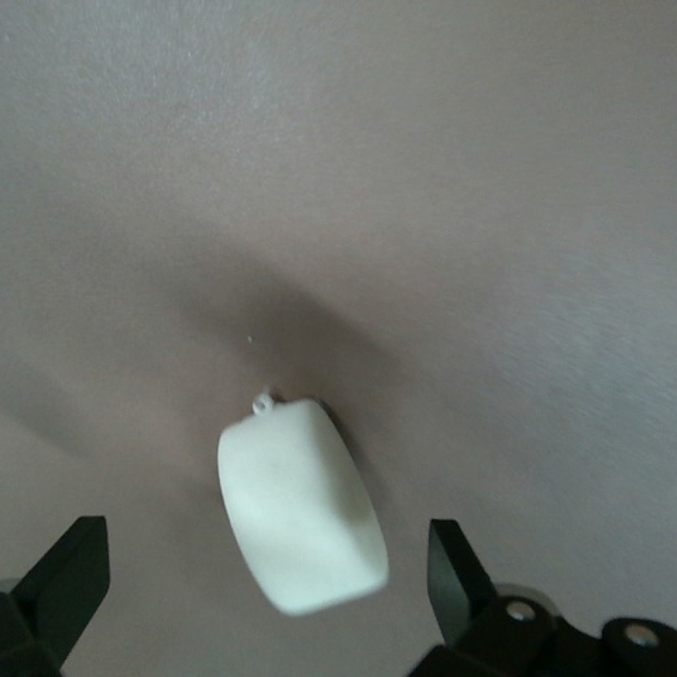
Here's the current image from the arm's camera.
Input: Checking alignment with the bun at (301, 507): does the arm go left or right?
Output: Right.
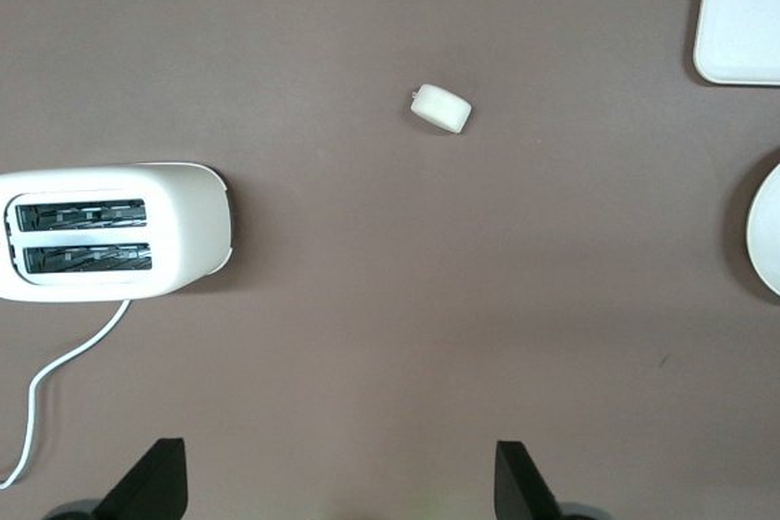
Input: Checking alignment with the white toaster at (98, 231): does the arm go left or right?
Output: Left.
